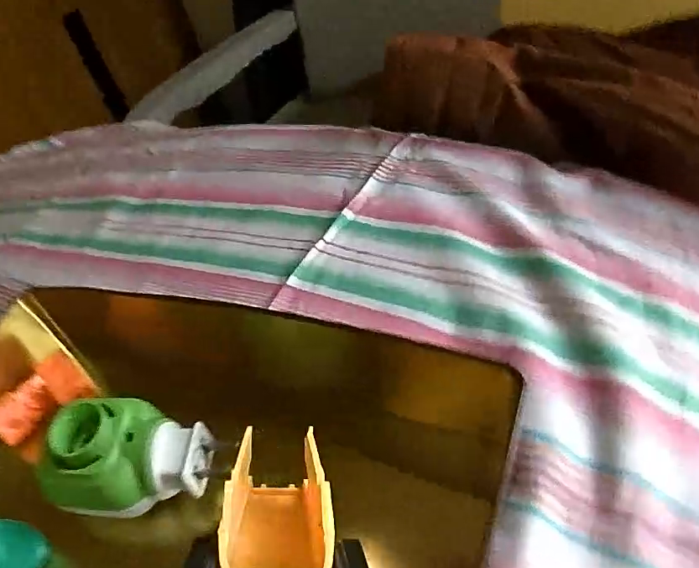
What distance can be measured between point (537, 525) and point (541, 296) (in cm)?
11.7

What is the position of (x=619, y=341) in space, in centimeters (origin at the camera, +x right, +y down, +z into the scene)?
(12.5, 1.9, 21.4)

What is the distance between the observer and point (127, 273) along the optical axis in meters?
0.329

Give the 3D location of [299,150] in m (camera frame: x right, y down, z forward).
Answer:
(-0.036, -0.106, 0.396)

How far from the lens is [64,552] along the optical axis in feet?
0.586

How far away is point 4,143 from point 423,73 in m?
0.896

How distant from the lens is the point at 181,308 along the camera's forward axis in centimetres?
21.7

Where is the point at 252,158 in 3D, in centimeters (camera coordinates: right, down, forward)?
(-7.4, -10.3, 40.4)

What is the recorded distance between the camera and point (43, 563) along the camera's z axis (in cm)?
17.3

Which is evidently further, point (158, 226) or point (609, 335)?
point (158, 226)

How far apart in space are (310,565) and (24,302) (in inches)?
9.73

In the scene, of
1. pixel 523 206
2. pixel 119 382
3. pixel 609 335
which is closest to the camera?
pixel 609 335

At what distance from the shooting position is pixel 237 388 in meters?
0.228

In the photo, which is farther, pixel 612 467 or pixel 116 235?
pixel 116 235

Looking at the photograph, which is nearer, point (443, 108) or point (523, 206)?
point (523, 206)

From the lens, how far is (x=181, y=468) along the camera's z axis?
18.1cm

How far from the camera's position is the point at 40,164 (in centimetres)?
57.3

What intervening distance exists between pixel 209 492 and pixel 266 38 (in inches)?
32.52

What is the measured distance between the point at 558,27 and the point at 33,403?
1.986 feet

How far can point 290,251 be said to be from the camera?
0.301 m

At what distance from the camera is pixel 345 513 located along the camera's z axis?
0.177 metres

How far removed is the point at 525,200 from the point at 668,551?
0.212 m

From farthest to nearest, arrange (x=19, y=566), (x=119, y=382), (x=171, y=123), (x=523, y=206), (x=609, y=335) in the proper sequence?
1. (x=171, y=123)
2. (x=523, y=206)
3. (x=119, y=382)
4. (x=609, y=335)
5. (x=19, y=566)
